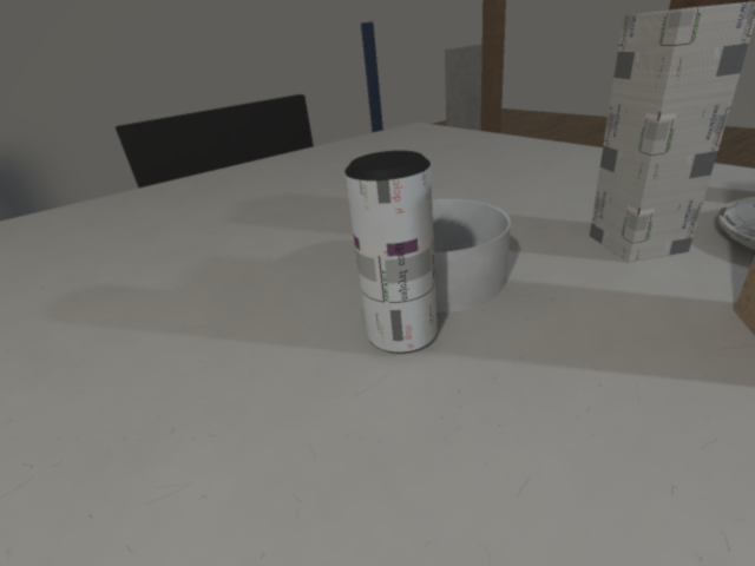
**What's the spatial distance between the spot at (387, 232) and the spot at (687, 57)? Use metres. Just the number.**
0.257

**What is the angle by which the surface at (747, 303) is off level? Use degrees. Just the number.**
90

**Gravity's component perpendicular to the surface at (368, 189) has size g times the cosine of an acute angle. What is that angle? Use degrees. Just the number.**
90

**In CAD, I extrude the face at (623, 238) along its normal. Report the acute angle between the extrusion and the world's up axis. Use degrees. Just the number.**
90

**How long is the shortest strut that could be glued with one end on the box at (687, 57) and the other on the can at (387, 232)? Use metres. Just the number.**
0.197

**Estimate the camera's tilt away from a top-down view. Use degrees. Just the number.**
60

